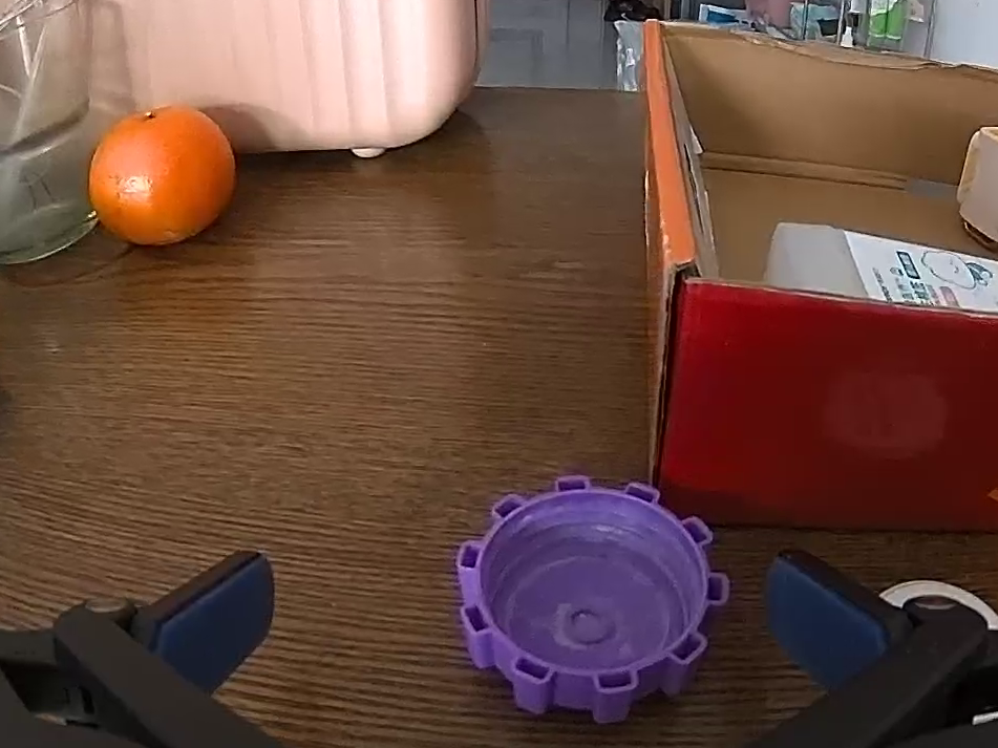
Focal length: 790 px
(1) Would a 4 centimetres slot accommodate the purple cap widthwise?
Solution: nope
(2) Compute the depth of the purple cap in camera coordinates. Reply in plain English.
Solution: Roughly 16.3 centimetres from the viewpoint.
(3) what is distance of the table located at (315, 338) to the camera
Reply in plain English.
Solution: Estimated at 26.1 centimetres.
